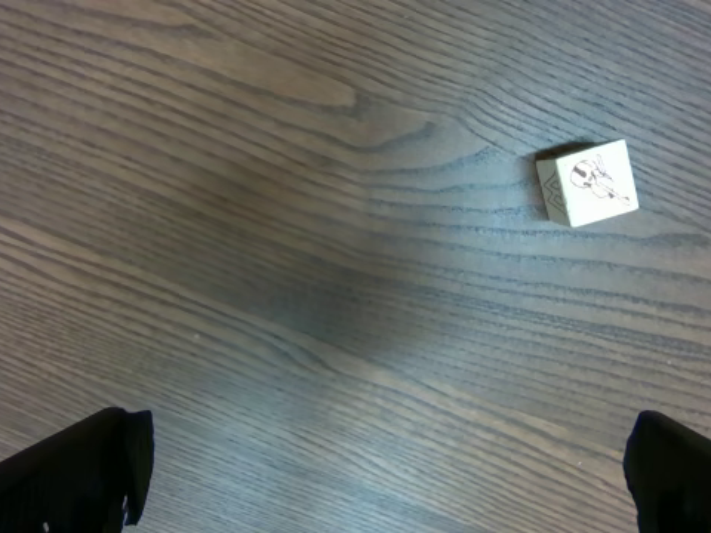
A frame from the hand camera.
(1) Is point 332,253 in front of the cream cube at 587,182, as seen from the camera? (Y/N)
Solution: N.
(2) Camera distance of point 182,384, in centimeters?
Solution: About 26.0 centimeters.
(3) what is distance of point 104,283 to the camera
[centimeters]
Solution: About 25.3 centimeters.
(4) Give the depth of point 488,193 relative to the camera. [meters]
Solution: About 0.233 meters.
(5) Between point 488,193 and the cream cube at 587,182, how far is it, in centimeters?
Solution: About 4.7 centimeters.
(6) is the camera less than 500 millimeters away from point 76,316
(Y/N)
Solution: Y.
